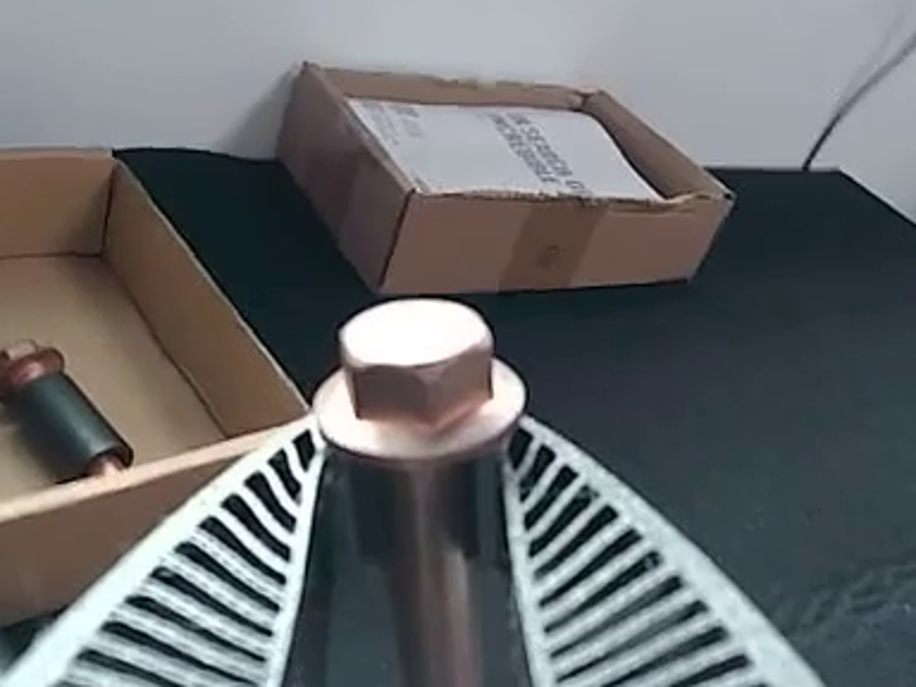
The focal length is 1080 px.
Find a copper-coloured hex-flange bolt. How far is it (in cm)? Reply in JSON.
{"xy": [70, 435], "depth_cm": 30.8}
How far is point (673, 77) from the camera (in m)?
0.653
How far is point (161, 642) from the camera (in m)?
0.090
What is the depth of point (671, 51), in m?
0.639
